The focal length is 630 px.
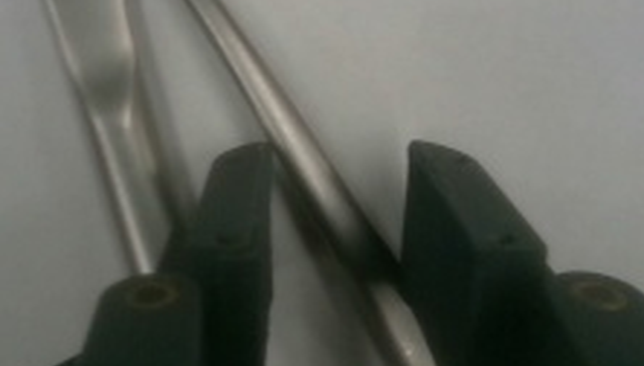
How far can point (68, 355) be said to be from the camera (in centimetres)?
10.6

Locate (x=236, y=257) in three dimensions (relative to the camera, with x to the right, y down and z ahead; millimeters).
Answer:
(-9, 8, 69)

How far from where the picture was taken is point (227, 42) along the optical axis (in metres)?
0.110

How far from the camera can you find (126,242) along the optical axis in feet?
0.348

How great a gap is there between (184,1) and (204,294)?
61 millimetres

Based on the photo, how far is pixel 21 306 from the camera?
10.5 centimetres

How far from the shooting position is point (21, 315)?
0.345 ft

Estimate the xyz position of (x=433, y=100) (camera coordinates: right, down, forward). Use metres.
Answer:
(0.020, -0.015, 0.116)

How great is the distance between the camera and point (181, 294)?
2.62 inches

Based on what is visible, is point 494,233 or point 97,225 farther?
point 97,225

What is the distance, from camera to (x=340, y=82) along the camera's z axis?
11.3cm

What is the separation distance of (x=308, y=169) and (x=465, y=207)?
40 millimetres

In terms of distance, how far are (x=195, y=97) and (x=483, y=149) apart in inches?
2.09

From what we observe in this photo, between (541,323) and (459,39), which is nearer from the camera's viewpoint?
(541,323)

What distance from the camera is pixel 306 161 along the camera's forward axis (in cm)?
11.2

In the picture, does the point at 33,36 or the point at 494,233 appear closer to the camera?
the point at 494,233

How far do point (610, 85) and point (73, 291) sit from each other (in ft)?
0.343

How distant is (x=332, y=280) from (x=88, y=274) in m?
0.042

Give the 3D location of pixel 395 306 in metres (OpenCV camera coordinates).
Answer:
(0.013, 0.022, 0.114)

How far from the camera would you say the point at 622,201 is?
0.400 ft
